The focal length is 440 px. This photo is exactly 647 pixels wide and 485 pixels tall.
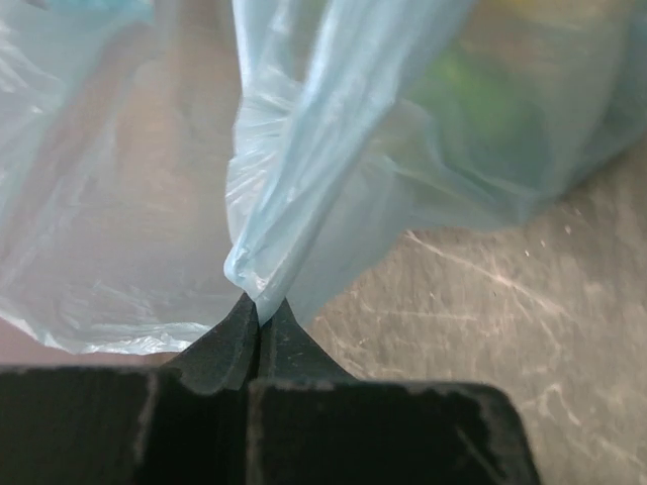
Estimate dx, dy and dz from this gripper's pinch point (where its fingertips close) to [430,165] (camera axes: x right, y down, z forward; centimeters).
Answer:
(7.7, -6.1, 9.7)

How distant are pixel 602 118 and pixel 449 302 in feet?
0.465

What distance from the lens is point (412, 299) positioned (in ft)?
1.090

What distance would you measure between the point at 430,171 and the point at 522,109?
57 millimetres

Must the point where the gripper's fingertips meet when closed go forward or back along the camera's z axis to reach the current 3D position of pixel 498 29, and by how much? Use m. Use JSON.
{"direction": "forward", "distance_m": 0.079}

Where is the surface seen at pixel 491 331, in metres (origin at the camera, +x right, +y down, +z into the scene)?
(0.109, 0.058, 0.292)

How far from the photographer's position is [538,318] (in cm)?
27.2

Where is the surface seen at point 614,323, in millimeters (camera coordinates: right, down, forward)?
(155, 44, 245)

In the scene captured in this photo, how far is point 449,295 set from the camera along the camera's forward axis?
31.1 cm

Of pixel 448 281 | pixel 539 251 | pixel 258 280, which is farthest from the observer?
pixel 448 281

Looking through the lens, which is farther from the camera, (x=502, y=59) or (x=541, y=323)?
(x=541, y=323)

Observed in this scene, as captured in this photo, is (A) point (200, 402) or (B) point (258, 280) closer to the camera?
(A) point (200, 402)

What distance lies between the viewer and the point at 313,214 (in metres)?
0.129

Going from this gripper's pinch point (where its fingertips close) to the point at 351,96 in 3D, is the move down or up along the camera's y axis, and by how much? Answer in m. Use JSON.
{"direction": "up", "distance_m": 0.060}

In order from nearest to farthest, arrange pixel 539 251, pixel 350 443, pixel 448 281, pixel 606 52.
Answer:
1. pixel 350 443
2. pixel 606 52
3. pixel 539 251
4. pixel 448 281

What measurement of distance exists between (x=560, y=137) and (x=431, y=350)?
165 mm

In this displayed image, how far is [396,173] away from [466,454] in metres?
0.217

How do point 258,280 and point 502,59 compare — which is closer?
point 258,280

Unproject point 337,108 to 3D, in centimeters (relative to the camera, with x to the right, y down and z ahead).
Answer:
(0.4, -3.8, 12.5)

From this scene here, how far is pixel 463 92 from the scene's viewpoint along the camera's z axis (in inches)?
9.43

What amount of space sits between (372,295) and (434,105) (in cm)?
16.8

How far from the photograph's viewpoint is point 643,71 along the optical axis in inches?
8.72

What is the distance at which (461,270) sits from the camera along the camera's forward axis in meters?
0.303

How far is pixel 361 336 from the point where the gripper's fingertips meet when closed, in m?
0.236

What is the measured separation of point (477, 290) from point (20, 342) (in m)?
0.591

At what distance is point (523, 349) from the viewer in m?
0.279

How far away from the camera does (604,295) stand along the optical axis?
247 mm
